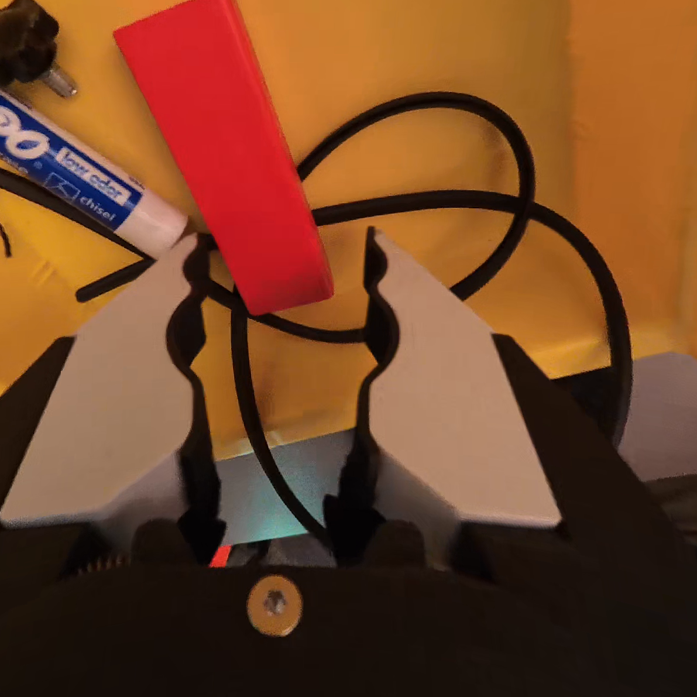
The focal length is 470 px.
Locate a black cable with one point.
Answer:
(512,202)

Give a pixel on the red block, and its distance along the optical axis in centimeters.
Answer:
(223,150), 11.6 centimeters

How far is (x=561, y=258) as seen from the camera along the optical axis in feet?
0.541

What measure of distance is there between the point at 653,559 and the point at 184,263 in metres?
0.099

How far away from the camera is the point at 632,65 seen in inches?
4.25

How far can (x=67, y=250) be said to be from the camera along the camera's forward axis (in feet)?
0.509

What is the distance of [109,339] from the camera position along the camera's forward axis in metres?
0.087

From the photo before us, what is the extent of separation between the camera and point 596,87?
12.4 cm

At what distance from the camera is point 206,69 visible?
10.2 centimetres

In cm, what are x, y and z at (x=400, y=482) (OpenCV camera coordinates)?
(0.7, 1.8, 7.3)

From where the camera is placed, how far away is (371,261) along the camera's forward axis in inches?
4.83

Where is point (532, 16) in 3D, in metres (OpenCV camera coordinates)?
(0.048, -0.088, 0.119)

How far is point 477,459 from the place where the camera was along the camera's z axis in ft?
0.248

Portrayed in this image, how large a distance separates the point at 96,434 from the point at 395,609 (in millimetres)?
49

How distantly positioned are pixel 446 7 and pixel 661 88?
0.053 m

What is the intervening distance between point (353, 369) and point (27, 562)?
0.389 ft
